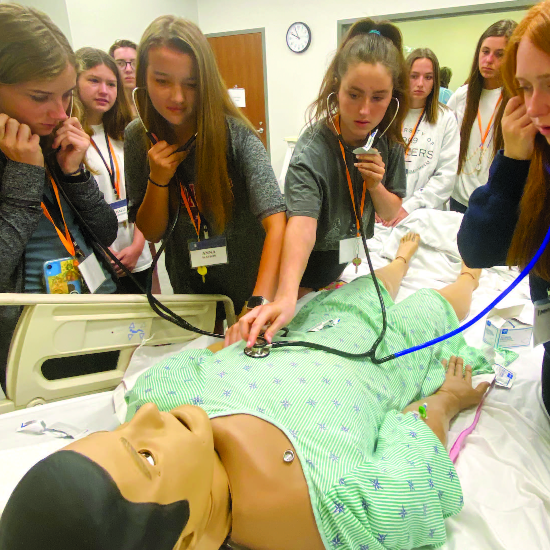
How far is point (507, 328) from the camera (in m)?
1.550
